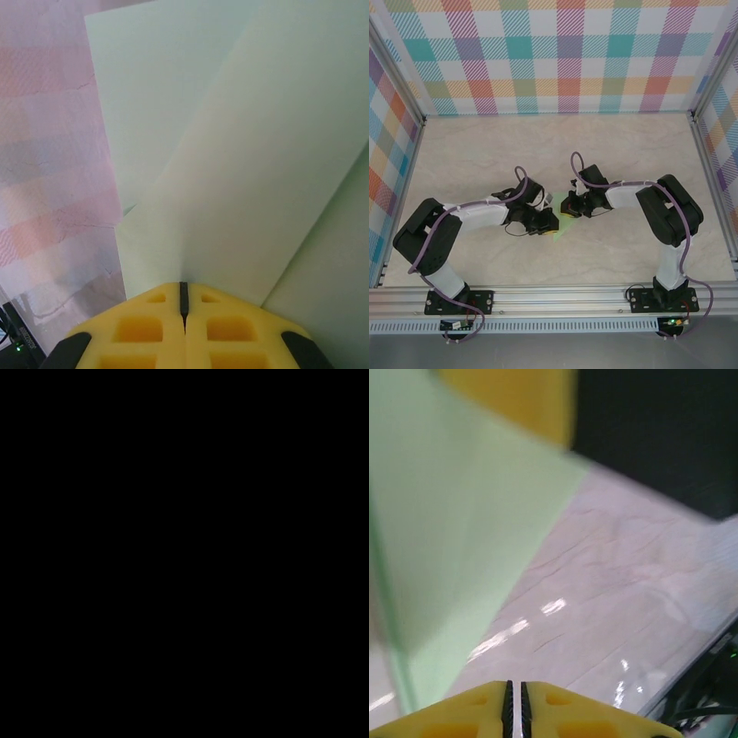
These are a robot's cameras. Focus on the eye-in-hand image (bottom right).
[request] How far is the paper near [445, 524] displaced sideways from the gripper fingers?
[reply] left: 0.8in
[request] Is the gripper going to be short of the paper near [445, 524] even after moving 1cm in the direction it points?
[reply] yes
